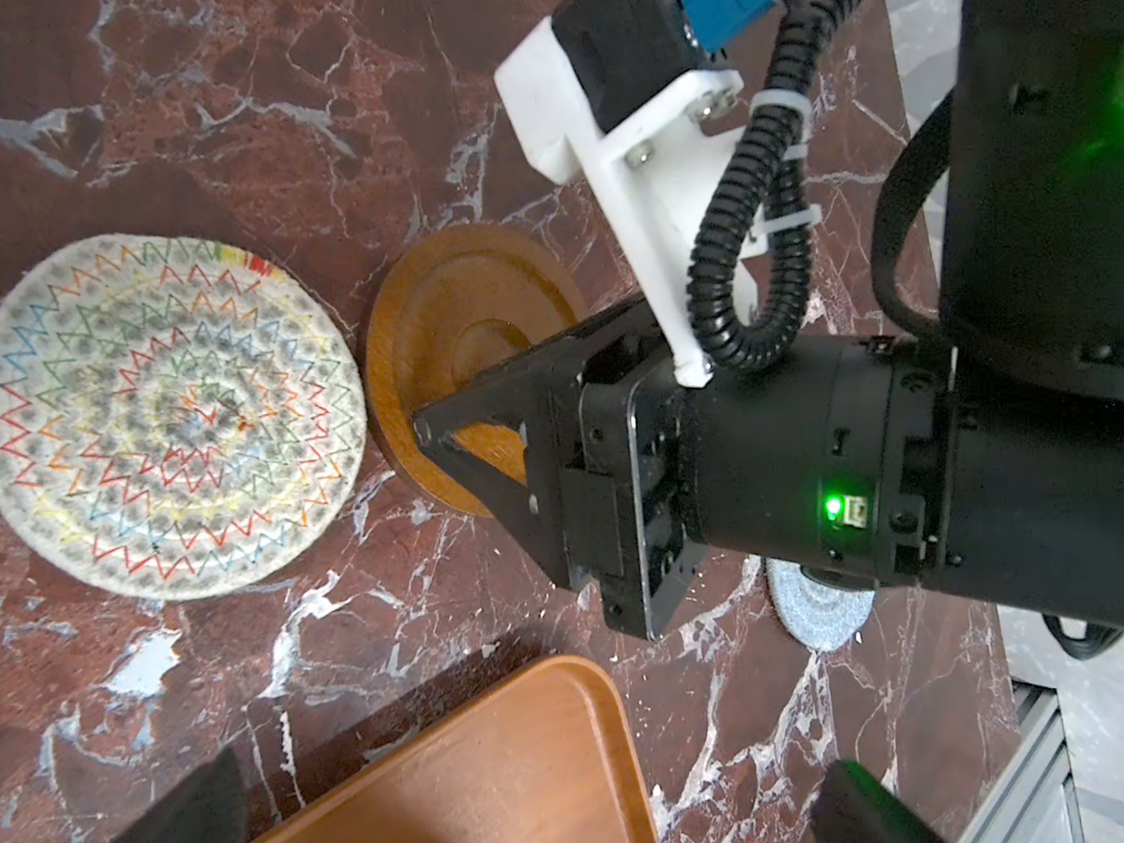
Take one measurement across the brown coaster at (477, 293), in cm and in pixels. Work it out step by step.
Physical size: about 10.2 cm
Opposite edges: (400, 470), (515, 233)
Apparent size = sqrt((515 - 400)^2 + (470 - 233)^2) = 263 px
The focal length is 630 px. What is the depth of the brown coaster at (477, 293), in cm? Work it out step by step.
Distance from the camera = focal length * physical size / apparent size = 630 * 10.2 / 263 = 24.4 cm
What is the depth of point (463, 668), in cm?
24.8
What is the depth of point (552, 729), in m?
0.265
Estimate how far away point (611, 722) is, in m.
0.274
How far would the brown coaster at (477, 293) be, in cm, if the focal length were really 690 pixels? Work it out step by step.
Distance from the camera = focal length * physical size / apparent size = 690 * 10.2 / 263 = 26.8 cm
